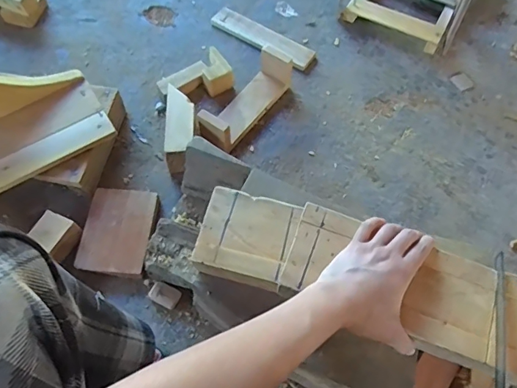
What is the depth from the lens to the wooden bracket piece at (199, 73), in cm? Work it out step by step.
Opposite edges: (164, 96), (223, 56)
Real size parallel to the image plane ≈ 13.7 cm
Apparent size = √((223 − 164)² + (96 − 56)²) = 71 px
Focal length ≈ 450 px
Depth = focal length × real size / apparent size = 450 × 13.7 / 71 = 86.8 cm
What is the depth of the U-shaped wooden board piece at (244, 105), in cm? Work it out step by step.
Opposite edges: (206, 139), (289, 56)
Real size parallel to the image plane ≈ 21.6 cm
Apparent size = √((289 − 206)² + (139 − 56)²) = 117 px
Depth = focal length × real size / apparent size = 450 × 21.6 / 117 = 83.1 cm
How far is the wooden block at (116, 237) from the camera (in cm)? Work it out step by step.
Opposite edges: (129, 189), (105, 274)
Real size parallel to the image plane ≈ 14.3 cm
Apparent size = √((129 − 105)² + (274 − 189)²) = 88 px
Depth = focal length × real size / apparent size = 450 × 14.3 / 88 = 73.1 cm
